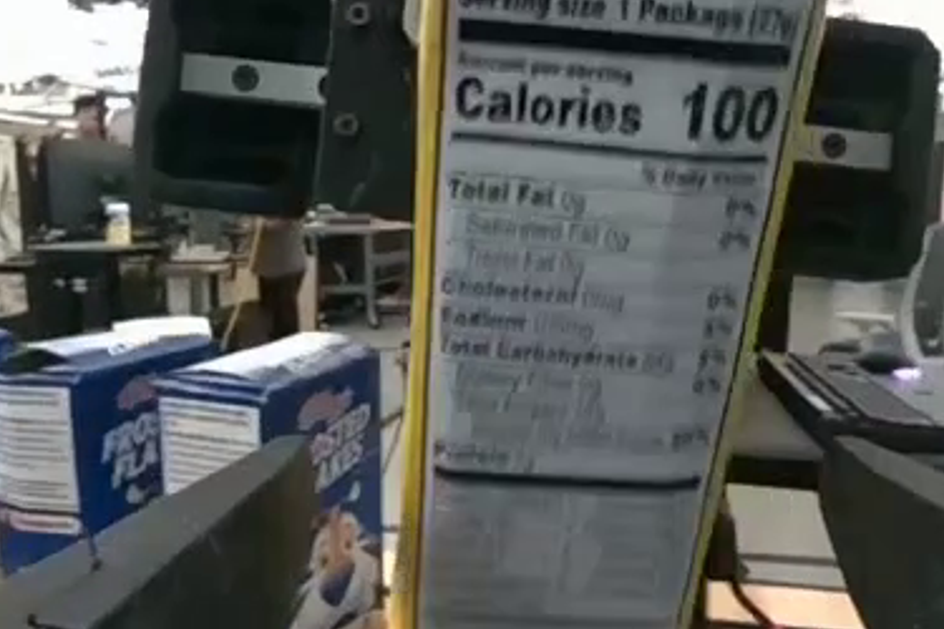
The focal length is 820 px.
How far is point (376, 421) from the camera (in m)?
0.299
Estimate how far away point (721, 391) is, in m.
0.096
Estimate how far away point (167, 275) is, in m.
4.287
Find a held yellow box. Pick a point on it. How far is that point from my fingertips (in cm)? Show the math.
Where the fingertips would meet: pixel (573, 471), depth: about 11.0 cm
Held yellow box: pixel (615, 247), depth: about 8.9 cm
Ahead = object depth - fingertip depth = 8.9 - 11.0 = -2.1 cm
Right of the fingertips: about 0.3 cm
Down from the fingertips: about -2.8 cm
Distance = sqrt(ahead^2 + right^2 + down^2) = sqrt((-2.1)^2 + 0.3^2 + (-2.8)^2) = 3.5 cm
